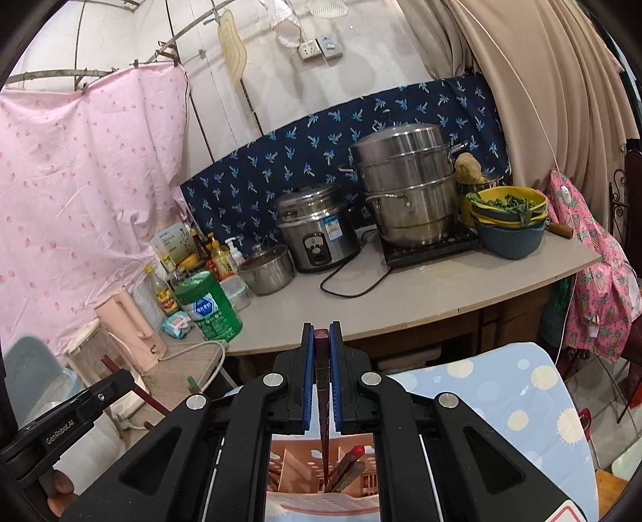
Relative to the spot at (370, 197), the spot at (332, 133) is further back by 19.8 cm.
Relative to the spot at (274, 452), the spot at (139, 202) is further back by 56.2 cm.
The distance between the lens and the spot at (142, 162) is 75.9 cm.
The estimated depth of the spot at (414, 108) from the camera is 76.8 cm.
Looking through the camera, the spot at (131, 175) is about 73.5 cm away.
